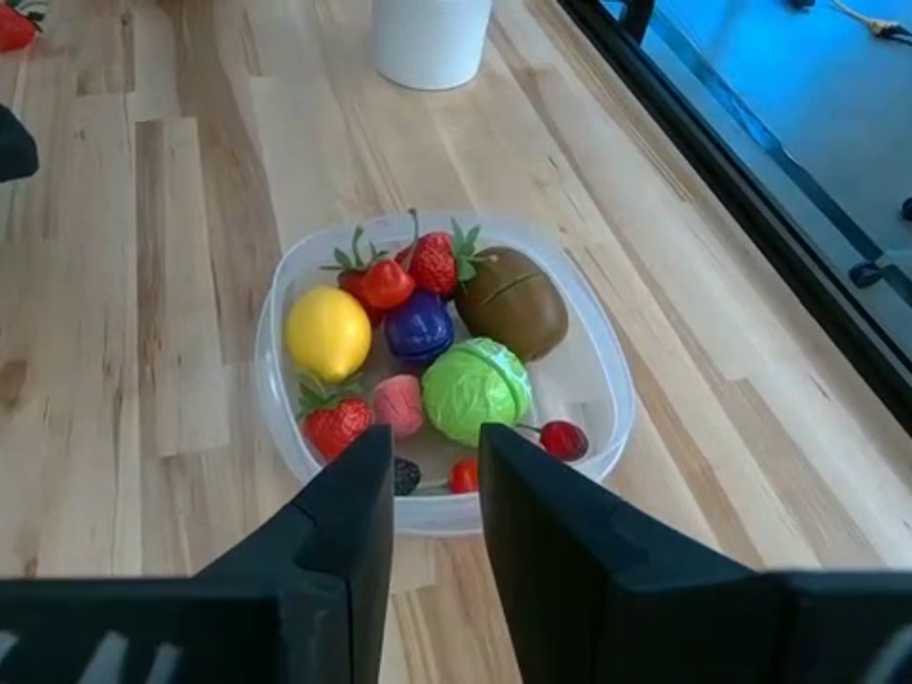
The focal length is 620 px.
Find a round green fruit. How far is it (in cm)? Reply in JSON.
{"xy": [477, 380], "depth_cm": 28.9}
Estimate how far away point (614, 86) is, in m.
0.540
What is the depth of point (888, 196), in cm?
204.9
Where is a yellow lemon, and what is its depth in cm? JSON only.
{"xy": [325, 322], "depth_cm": 30.5}
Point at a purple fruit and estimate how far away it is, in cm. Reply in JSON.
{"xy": [418, 325], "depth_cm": 31.3}
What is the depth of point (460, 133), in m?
0.480
